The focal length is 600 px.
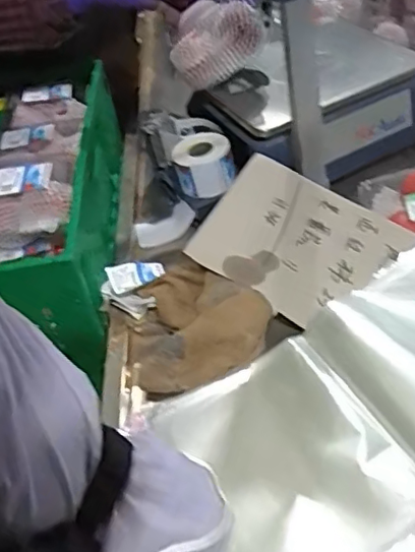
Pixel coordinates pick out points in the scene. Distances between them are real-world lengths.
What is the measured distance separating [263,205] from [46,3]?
42.7 centimetres

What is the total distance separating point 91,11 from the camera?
109.6cm

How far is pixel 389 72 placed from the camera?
0.945 meters

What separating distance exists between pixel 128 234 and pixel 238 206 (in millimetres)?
225

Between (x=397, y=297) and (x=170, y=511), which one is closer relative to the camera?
(x=170, y=511)

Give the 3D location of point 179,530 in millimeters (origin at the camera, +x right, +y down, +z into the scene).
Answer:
(-15, 142, 348)

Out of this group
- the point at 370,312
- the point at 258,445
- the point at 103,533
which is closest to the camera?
the point at 103,533

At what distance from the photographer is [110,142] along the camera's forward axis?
1.014 meters

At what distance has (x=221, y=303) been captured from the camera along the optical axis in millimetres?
744

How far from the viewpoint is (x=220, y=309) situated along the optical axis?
0.742 meters

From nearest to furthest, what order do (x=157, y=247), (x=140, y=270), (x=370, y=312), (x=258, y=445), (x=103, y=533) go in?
(x=103, y=533) < (x=258, y=445) < (x=370, y=312) < (x=140, y=270) < (x=157, y=247)

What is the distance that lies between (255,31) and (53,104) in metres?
0.387

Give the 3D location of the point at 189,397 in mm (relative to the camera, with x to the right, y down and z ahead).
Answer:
(-19, 140, 704)

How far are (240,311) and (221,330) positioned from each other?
0.033 m

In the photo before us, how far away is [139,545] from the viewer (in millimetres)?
343

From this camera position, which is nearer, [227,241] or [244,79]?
[227,241]

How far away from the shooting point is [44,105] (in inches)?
41.11

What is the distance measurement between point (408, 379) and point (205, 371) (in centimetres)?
23.3

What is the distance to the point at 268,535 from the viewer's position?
58.1 centimetres

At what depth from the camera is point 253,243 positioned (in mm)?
783

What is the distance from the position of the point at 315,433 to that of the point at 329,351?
11.6cm

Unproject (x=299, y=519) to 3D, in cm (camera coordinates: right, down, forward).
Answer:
(8.9, 23.4, 58.6)

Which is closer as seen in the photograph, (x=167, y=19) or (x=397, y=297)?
(x=397, y=297)
